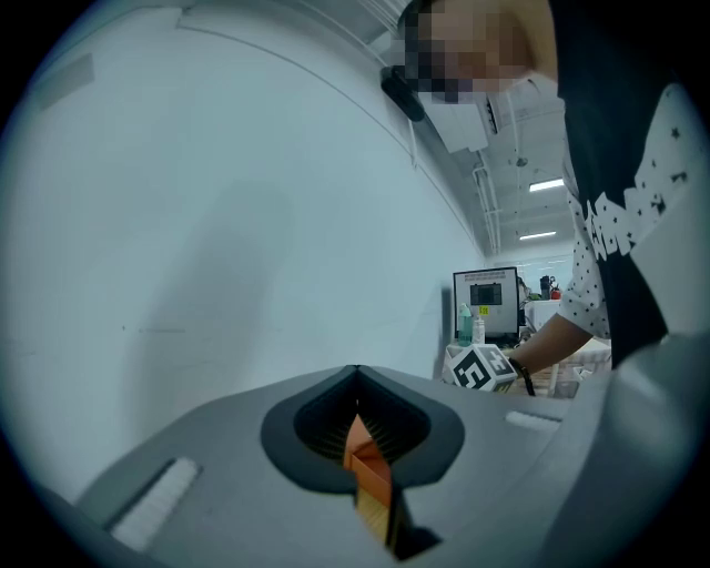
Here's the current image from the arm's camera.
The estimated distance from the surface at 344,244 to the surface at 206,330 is 0.44 metres.
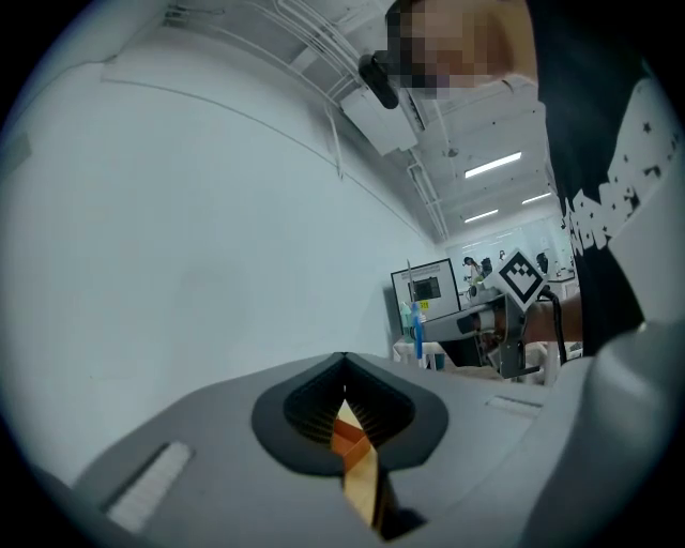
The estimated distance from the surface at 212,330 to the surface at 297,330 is 0.30 metres.
